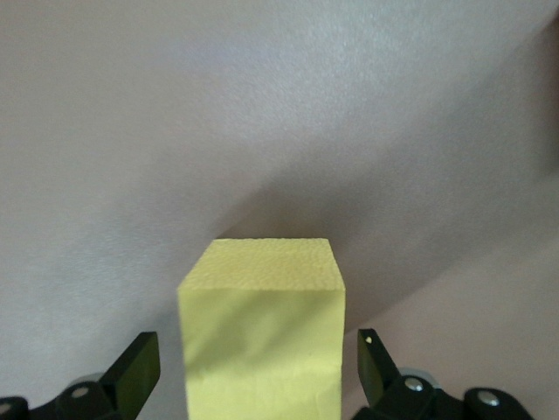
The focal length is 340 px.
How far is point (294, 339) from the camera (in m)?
0.113
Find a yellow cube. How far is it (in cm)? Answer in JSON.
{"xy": [263, 301], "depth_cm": 11.1}
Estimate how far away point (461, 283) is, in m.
0.172
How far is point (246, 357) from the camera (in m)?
0.115
